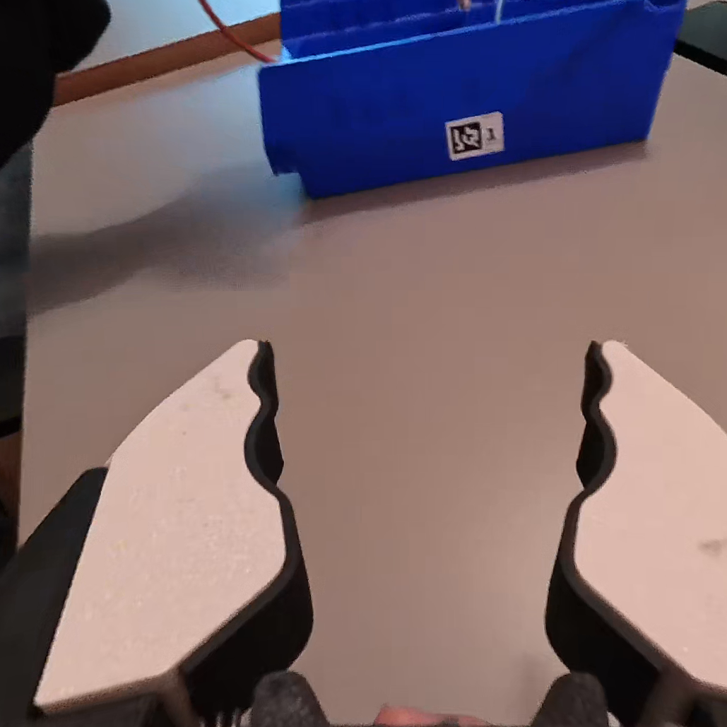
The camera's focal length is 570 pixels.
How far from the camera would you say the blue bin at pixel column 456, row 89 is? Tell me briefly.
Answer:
It's roughly 0.382 m from the lens.
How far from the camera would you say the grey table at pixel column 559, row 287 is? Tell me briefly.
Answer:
It's roughly 0.334 m from the lens.
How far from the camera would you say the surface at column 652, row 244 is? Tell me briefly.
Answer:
It's roughly 0.339 m from the lens.
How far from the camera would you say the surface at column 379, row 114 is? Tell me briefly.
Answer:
It's roughly 0.397 m from the lens.
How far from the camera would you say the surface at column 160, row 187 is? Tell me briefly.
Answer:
It's roughly 0.514 m from the lens.
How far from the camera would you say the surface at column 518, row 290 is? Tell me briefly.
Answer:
It's roughly 0.340 m from the lens.
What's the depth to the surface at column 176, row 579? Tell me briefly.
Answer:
That's 0.074 m.
